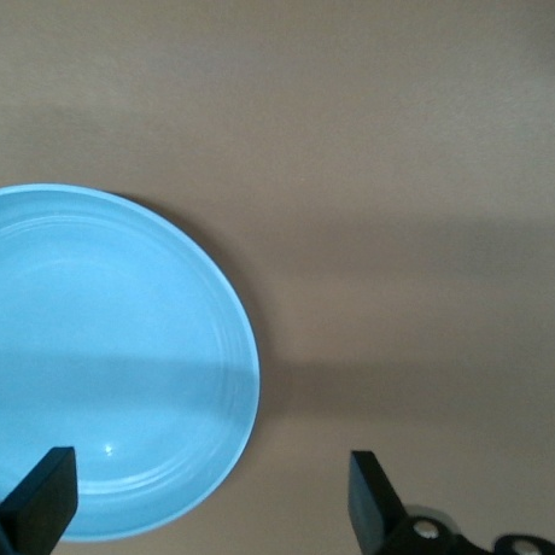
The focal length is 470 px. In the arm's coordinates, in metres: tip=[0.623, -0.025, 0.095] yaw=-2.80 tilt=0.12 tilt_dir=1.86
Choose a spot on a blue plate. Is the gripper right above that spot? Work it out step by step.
Blue plate: at (45, 316)
Where the gripper would land: (226, 365)
Offset right in the picture ~ -0.096 m
Offset up in the picture ~ 0.027 m
Picture right, in the arm's axes = (cos(yaw), sin(yaw)) = (cos(-2.80), sin(-2.80)) = (-0.942, -0.335)
Picture up, in the arm's axes = (-sin(yaw), cos(yaw)) = (0.335, -0.942)
Move = offset right * picture right + offset up * picture up = -0.096 * (-0.942, -0.335) + 0.027 * (0.335, -0.942) = (0.099, 0.007) m
New position = tip + move = (0.623, -0.025) + (0.099, 0.007) = (0.722, -0.018) m
Distance to move = sqrt(0.099**2 + 0.007**2) = 0.099 m
Lined up (within 0.02 m)? 0.099 >= 0.02, so no
